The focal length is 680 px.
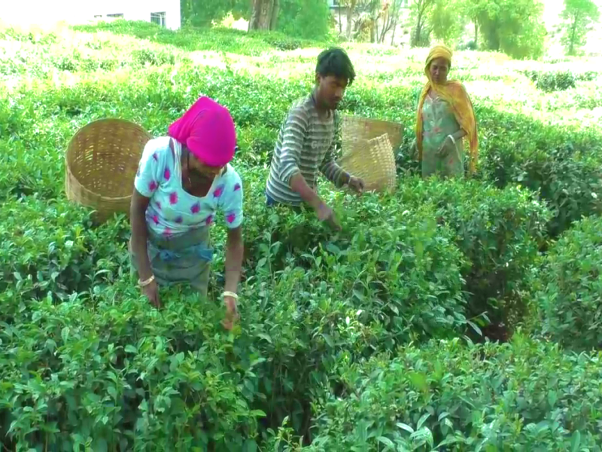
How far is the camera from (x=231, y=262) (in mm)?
3024

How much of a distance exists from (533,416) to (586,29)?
44.6 metres

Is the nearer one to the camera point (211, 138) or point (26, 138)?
point (211, 138)

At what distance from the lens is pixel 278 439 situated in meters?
2.33

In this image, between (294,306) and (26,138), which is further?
(26,138)

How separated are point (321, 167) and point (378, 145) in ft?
2.89

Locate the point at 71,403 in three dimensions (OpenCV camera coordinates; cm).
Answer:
(-75, 58, 223)

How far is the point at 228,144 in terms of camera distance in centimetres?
269

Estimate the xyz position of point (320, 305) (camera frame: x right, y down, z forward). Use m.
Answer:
(0.08, 0.35, 3.01)

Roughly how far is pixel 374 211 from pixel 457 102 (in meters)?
1.99

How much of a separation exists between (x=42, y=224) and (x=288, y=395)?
5.10ft

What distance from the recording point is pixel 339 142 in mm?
6462

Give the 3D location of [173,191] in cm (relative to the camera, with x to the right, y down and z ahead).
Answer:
(-54, -15, 290)

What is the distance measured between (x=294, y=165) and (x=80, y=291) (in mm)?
1290

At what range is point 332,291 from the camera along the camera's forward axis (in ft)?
10.4

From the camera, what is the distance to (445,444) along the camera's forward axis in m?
2.12

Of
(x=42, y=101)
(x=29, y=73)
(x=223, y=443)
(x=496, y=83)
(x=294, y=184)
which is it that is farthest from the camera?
(x=496, y=83)

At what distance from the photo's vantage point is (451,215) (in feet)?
14.6

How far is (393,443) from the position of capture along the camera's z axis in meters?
2.08

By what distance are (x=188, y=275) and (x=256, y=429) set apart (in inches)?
35.6

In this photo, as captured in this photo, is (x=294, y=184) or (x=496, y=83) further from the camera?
(x=496, y=83)

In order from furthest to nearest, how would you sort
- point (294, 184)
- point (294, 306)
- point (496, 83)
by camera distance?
point (496, 83) → point (294, 184) → point (294, 306)

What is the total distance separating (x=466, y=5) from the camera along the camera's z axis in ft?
116
